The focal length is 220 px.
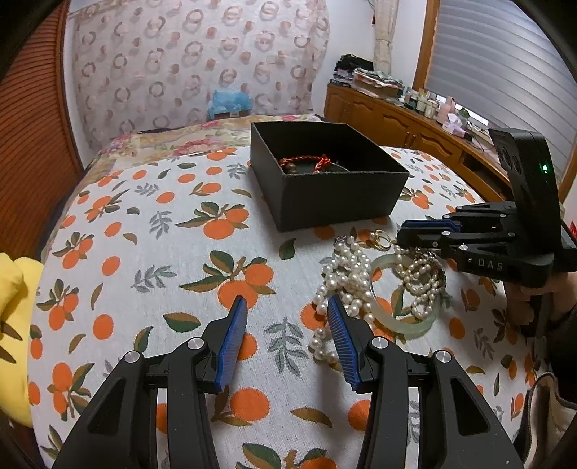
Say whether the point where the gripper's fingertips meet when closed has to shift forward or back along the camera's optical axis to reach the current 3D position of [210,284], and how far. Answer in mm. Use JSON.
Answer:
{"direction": "forward", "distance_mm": 19}

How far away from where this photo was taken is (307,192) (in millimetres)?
163

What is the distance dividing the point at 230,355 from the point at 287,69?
86.40 inches

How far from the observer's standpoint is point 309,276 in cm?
16.2

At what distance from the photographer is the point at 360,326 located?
3.47 inches

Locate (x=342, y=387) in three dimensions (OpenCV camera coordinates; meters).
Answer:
(0.032, 0.085, 0.110)

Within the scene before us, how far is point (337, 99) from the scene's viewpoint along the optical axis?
1766 millimetres

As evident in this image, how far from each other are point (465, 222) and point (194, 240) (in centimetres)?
24.9

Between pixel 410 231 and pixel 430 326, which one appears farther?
pixel 410 231

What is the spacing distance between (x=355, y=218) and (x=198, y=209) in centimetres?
15.1

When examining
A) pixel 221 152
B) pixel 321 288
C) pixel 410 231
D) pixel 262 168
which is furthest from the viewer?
pixel 221 152

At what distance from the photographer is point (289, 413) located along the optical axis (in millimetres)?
98

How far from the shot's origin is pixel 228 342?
0.082m

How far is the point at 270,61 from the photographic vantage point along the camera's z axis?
4.775 feet

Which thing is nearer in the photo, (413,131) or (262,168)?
(262,168)

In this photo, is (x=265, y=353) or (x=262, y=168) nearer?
(x=265, y=353)

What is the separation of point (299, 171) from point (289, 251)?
126 millimetres

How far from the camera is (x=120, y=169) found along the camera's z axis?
28.96 inches

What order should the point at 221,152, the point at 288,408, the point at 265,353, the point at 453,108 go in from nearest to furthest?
the point at 288,408 → the point at 265,353 → the point at 221,152 → the point at 453,108

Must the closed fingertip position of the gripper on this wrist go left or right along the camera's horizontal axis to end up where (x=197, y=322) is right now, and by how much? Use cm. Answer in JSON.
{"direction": "left", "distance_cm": 5.9}

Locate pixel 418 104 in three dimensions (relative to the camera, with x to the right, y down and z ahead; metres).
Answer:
(1.047, -1.130, 1.286)

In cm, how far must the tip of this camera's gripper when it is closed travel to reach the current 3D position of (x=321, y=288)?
3.1

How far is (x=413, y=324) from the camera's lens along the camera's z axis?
0.134 metres

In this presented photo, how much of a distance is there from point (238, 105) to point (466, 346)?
2049 mm

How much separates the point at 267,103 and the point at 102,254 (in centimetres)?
206.8

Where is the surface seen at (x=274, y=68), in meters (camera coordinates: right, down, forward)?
(-0.124, -1.583, 1.510)

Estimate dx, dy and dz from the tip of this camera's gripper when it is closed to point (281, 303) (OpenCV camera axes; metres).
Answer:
(-0.005, 0.004, 0.015)
